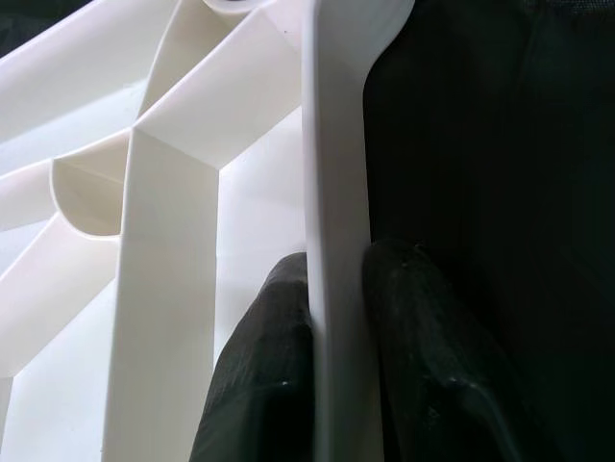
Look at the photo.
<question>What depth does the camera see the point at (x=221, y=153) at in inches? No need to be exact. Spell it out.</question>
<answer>six inches</answer>
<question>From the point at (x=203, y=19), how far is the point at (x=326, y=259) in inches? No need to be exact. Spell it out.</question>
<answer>four inches</answer>
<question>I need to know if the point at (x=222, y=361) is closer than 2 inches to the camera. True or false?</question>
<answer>false</answer>
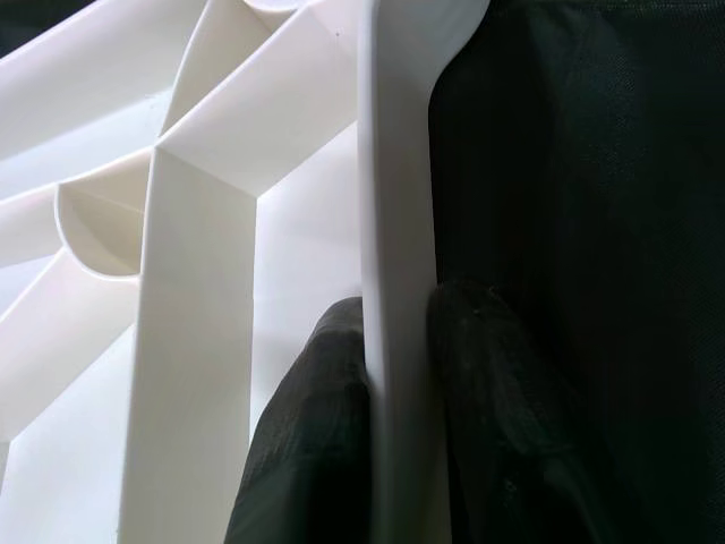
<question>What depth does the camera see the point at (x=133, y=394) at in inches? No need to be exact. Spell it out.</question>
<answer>four inches</answer>
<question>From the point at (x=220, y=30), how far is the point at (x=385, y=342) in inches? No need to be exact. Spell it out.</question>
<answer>five inches</answer>
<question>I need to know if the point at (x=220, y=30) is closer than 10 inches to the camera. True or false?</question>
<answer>true</answer>
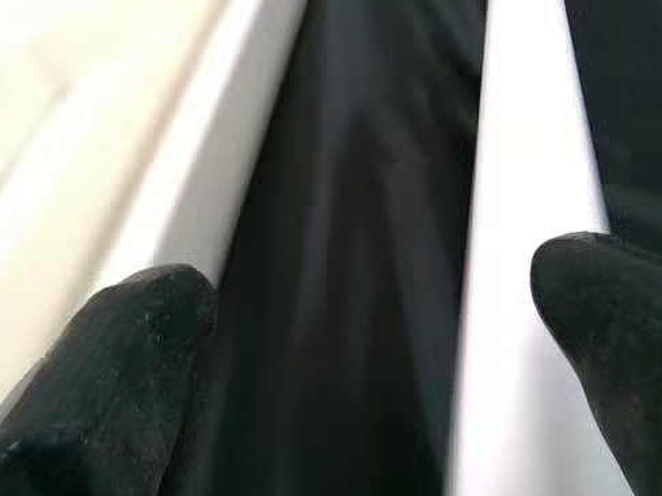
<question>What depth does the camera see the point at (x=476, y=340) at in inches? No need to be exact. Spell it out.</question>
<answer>five inches</answer>
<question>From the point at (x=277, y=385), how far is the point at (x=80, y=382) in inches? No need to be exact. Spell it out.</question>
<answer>four inches</answer>
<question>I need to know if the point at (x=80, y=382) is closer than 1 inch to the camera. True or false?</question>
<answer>false</answer>
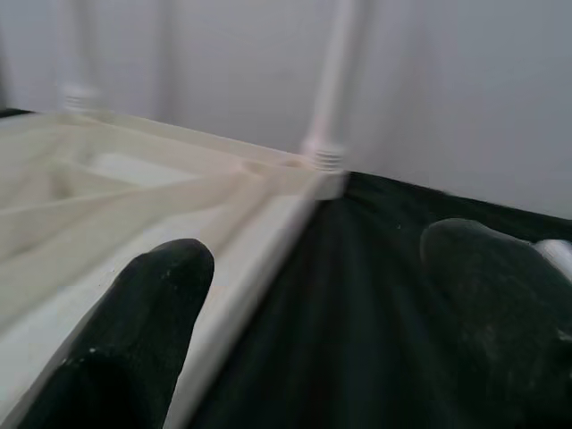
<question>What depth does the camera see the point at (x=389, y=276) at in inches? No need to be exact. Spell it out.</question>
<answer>eleven inches</answer>
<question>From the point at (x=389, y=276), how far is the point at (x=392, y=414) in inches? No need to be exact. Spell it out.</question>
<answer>five inches</answer>
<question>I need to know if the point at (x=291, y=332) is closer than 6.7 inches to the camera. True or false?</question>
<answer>false</answer>
